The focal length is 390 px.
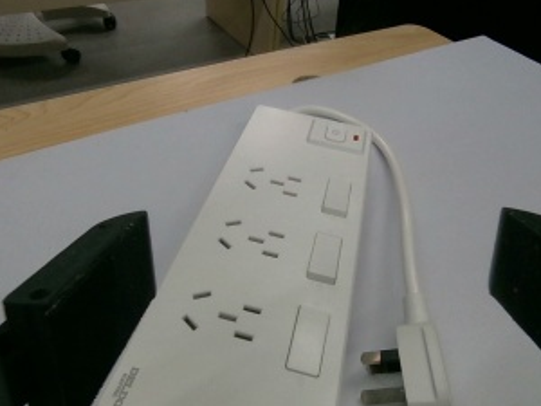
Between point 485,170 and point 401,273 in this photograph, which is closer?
point 401,273

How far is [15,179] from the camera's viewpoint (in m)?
0.248

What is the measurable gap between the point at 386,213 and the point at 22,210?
0.726 ft

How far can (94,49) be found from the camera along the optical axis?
1667 millimetres

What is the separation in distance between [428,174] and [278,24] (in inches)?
55.03

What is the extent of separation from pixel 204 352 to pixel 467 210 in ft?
0.649

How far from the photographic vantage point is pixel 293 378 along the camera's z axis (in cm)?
15.2

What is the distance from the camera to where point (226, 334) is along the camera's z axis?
0.162 meters

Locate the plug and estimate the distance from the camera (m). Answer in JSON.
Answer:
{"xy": [417, 378], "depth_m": 0.148}

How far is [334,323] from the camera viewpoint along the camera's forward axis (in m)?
0.169

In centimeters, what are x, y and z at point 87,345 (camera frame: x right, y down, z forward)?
(-3.3, 2.6, 7.1)

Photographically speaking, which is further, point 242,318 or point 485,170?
point 485,170

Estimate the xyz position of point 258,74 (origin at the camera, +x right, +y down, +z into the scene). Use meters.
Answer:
(-0.012, -0.131, 0.401)

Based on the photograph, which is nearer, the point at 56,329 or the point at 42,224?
the point at 56,329

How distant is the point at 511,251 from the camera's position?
0.296 feet

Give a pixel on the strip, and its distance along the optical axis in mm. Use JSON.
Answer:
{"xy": [260, 286], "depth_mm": 179}

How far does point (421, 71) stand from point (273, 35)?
1.263 metres

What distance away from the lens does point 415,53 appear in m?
0.420

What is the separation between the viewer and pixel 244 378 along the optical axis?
0.151 m
